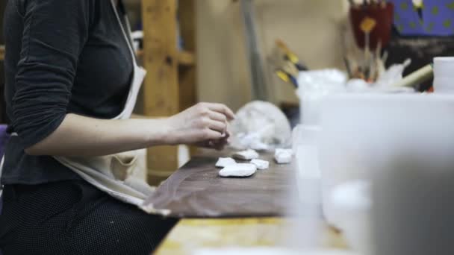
1. Estimate the true distance between the white crumpled material near (260, 127) and the surface at (87, 143). I need it in m. Digits only.
0.436
2. Give an estimate of the distance between the surface at (42, 192) and the surface at (364, 115). I need it in m. Digits only.
0.612
3. I'd like the distance from the camera to the surface at (364, 115). I need it in m. Digits only.
0.799
4. Could you estimate how much farther the white crumpled material near (260, 127) is from the camera than the surface at (88, 184) (m)? Digits only.
0.232
5. What's the depth to the surface at (42, 192) (m)? Digits only.
1.198
